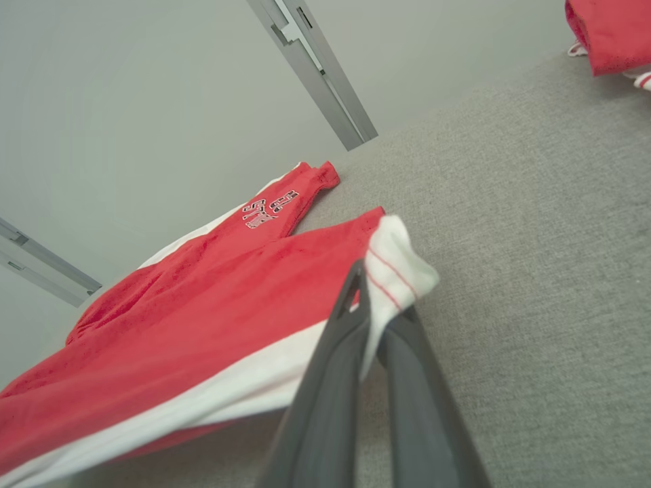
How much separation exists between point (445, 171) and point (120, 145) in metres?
0.784

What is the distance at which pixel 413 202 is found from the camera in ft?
0.751

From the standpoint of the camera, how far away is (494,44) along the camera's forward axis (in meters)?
0.530

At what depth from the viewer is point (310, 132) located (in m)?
0.694

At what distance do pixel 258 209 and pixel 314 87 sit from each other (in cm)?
41.2

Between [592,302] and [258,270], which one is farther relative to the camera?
[258,270]

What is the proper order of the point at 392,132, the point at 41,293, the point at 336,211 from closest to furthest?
1. the point at 336,211
2. the point at 392,132
3. the point at 41,293

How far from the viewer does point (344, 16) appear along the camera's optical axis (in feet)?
1.786

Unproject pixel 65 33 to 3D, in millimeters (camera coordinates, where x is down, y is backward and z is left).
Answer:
(-381, -631, 470)

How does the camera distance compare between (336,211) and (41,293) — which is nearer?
(336,211)

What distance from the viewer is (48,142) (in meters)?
0.800

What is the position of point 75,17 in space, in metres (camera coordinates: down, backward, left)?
(-0.397, -0.609, 0.438)

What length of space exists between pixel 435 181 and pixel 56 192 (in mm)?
1014

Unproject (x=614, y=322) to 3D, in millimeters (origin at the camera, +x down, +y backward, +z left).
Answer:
(30, -114, -109)

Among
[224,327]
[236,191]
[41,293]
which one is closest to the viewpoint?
[224,327]

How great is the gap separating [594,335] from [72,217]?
115.0 centimetres

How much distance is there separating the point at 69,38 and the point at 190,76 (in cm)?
22.1

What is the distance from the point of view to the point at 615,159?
0.158 m

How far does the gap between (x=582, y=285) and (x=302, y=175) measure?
25.6 cm

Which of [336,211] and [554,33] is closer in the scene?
[336,211]

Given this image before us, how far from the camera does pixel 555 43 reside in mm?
510

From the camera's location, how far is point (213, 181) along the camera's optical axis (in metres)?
0.814

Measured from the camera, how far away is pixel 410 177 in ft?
0.835
